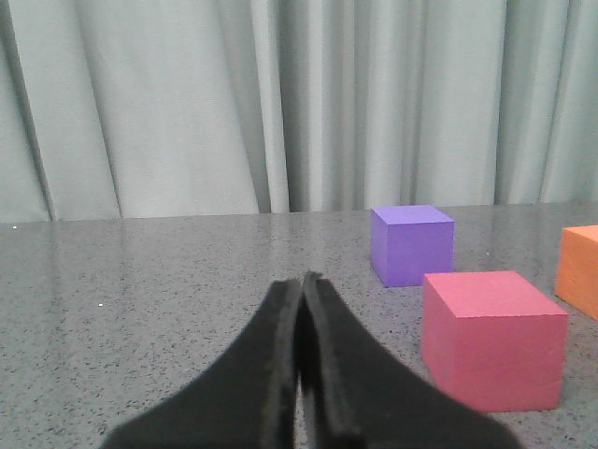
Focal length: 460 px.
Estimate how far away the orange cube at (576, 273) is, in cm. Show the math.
True span: about 6.5 cm
Endpoints: (576, 226), (576, 307)
Apparent span = 307 - 226 = 81 px
Distance from the camera = focal length * true span / apparent span = 460 * 6.5 / 81 = 36.9 cm
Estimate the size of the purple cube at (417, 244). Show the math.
True span: about 8.0 cm
Endpoints: (371, 246), (453, 244)
Apparent span = sqrt((453 - 371)^2 + (246 - 244)^2) = 82 px
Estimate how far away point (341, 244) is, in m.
0.53
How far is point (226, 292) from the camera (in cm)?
41.4
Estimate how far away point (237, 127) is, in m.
0.65
